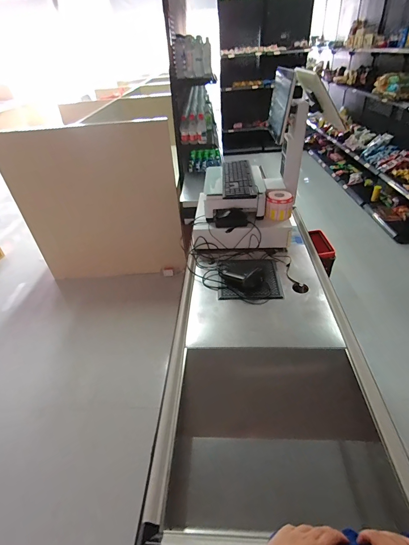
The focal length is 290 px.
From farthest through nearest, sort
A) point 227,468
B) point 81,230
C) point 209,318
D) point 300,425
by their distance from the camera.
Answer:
1. point 81,230
2. point 300,425
3. point 209,318
4. point 227,468

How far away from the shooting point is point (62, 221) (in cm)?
235.7

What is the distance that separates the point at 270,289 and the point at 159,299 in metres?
1.436

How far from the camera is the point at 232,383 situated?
4.919ft

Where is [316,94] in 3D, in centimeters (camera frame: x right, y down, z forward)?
(40.4, -64.0, 104.0)

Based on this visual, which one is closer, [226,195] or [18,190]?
[226,195]

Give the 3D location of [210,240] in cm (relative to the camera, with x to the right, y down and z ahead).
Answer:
(2.4, -13.8, 123.0)

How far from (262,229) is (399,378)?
4.251 ft

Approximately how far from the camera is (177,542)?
1.752ft

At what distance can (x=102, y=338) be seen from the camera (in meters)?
2.133

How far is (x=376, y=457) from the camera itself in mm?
678

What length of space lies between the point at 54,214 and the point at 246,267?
1.835 metres

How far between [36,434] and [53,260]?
1.294m

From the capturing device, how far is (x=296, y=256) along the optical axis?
1212 millimetres

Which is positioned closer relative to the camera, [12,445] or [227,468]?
[227,468]

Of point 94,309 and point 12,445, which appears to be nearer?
point 12,445

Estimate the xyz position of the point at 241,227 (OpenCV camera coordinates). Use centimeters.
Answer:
(15.6, -18.7, 120.0)

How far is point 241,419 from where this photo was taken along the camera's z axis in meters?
1.470

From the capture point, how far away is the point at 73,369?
2020 millimetres

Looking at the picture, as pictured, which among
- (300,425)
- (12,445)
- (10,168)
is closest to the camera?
(300,425)

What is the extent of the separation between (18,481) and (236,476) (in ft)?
5.714

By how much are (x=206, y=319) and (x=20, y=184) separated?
1.899 m

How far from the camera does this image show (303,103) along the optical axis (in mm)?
1069
